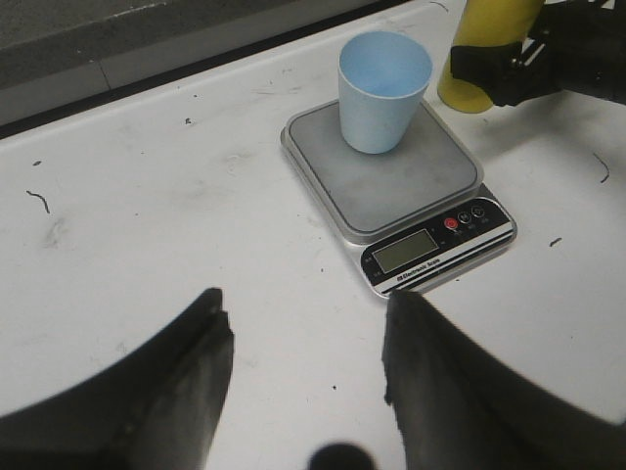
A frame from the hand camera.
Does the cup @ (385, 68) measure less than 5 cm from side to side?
no
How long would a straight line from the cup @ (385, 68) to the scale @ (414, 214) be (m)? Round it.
0.13
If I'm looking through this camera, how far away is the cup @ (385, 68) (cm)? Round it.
41
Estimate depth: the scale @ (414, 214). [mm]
406
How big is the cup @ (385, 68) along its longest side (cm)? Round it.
10
